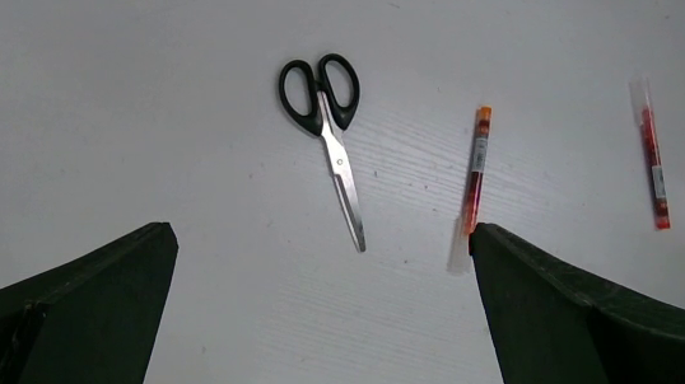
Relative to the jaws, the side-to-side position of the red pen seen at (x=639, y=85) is 28.9 centimeters right.
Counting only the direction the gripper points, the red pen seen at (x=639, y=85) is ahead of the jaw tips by 28.0 centimeters.
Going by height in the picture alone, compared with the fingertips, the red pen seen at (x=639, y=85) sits higher.
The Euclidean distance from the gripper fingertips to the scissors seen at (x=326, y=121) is 24.7 centimeters.
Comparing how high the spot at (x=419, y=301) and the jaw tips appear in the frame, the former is lower.
